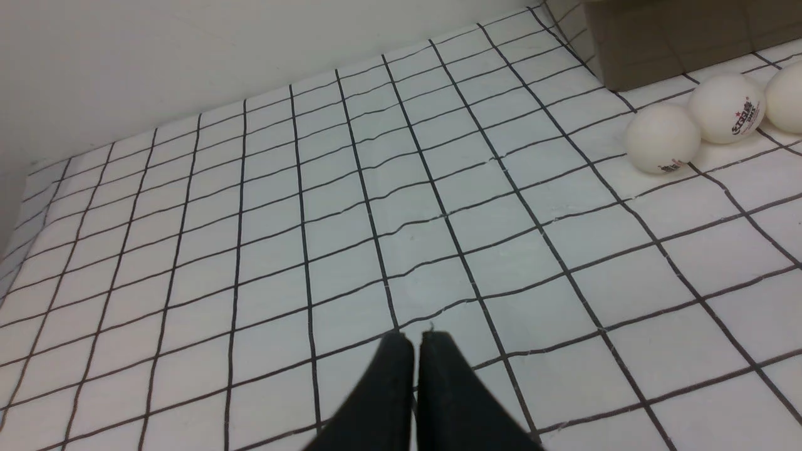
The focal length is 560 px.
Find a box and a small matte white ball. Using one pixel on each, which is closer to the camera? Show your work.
Box: at (641, 41), depth ≈ 37.3 cm
Small matte white ball: at (661, 135), depth ≈ 32.2 cm
Depths: 32.2 < 37.3
Closer to the camera: small matte white ball
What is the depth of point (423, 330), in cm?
30.2
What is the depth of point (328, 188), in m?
0.423
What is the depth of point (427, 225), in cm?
36.2
